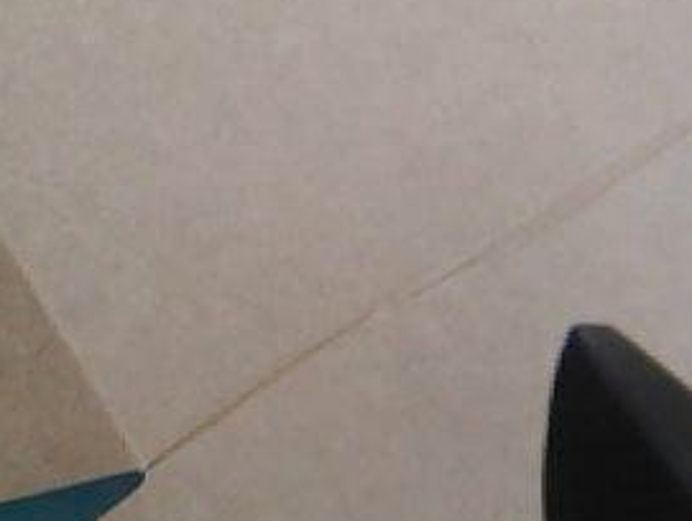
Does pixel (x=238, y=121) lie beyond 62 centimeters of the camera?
no

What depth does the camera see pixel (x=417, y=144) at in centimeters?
27.6

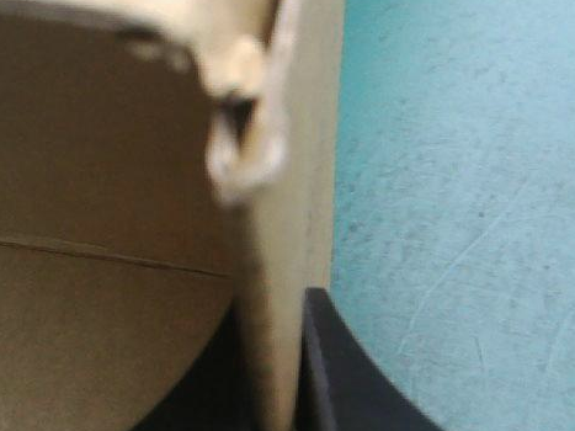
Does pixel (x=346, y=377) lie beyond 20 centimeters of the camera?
no

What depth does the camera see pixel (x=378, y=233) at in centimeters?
25.5

